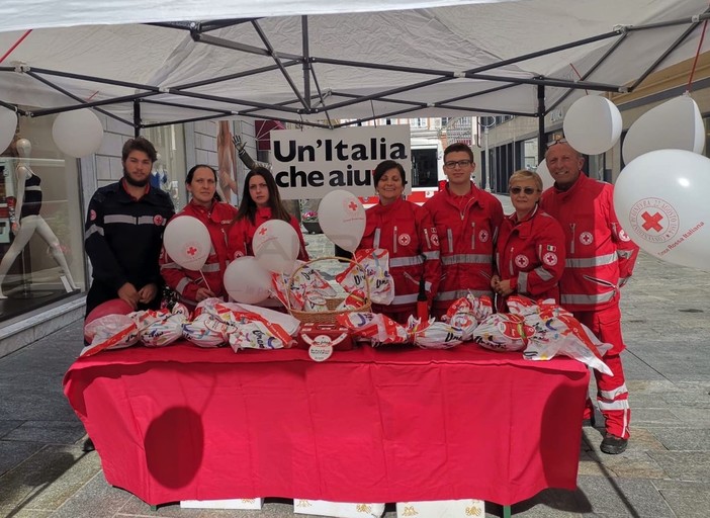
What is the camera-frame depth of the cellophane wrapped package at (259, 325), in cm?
279.1
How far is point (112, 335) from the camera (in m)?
2.898
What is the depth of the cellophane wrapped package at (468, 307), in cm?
294.7
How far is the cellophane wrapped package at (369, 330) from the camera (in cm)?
272.5
